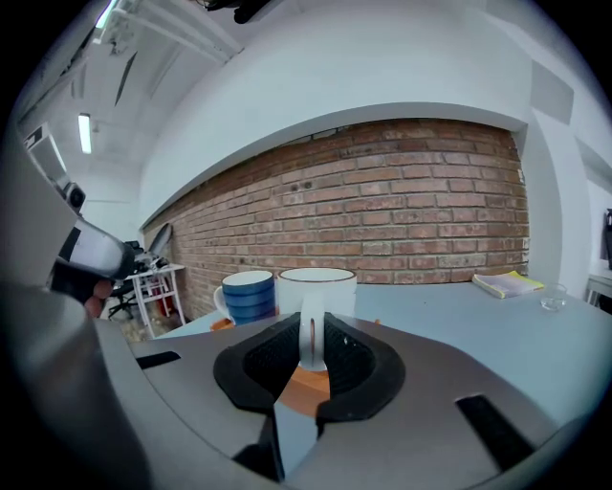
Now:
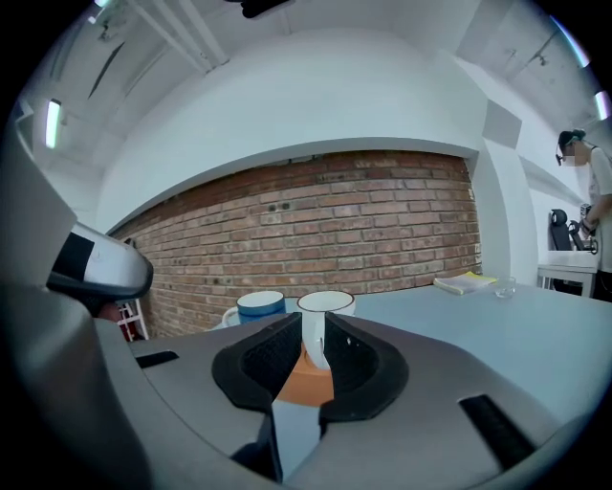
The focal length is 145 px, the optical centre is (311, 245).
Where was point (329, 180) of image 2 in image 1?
[355, 154]
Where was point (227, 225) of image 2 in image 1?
[252, 207]
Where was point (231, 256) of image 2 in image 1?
[256, 237]
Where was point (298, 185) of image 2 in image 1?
[321, 161]
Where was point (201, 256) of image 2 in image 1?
[229, 237]
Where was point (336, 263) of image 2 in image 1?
[360, 247]
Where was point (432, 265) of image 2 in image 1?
[473, 258]
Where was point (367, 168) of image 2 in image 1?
[399, 140]
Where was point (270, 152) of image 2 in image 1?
[288, 129]
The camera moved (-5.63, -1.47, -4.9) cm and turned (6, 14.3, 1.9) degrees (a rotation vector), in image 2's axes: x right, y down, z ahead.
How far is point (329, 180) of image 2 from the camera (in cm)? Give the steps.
In image 1: (355, 154)
Lens distortion: too large to triangulate
Depth ~ 64.0 cm
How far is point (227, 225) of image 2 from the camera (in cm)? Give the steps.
In image 1: (252, 207)
Lens distortion: too large to triangulate
Depth ~ 71.5 cm
